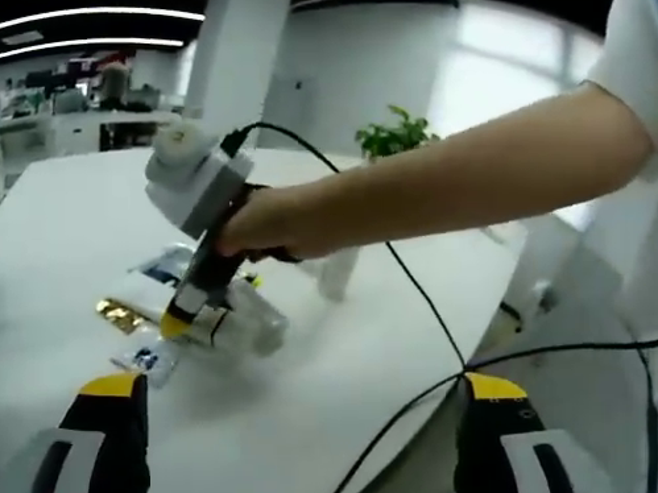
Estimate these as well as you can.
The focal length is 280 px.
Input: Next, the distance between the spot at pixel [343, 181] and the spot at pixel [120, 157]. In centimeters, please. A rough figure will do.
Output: Around 96cm.
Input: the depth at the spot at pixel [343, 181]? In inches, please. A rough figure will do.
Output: Around 7in.
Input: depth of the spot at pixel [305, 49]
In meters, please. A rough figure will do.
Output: Around 3.11m.
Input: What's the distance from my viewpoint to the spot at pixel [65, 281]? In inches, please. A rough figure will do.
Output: Around 10in.
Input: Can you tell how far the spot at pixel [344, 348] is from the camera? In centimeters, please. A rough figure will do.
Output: Around 32cm.
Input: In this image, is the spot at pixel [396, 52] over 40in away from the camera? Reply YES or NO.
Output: YES.
